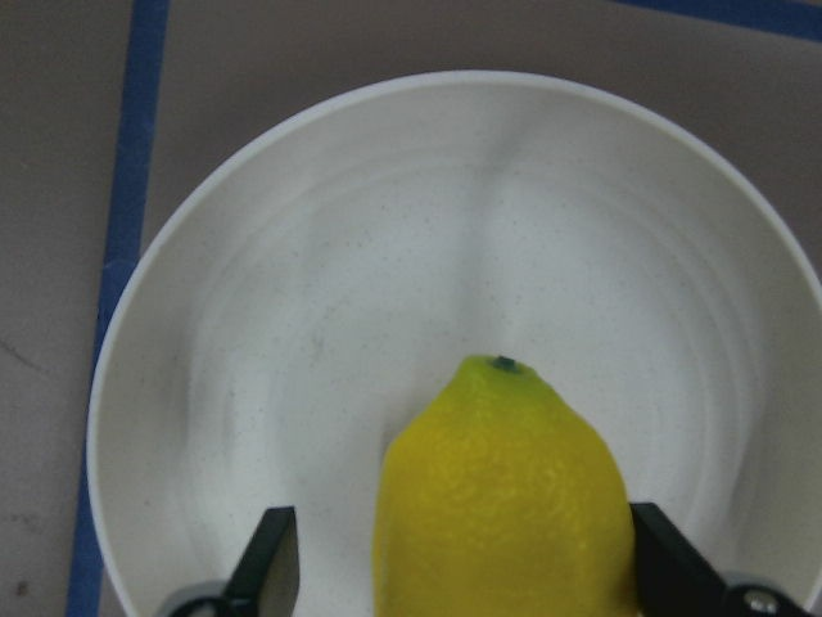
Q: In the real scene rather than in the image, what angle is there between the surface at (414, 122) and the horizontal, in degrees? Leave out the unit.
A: 50
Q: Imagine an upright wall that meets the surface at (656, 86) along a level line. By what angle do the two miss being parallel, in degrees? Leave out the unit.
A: 90
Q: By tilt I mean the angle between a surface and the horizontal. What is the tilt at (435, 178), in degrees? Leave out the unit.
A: 22
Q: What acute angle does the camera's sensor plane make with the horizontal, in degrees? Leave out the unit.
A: 6
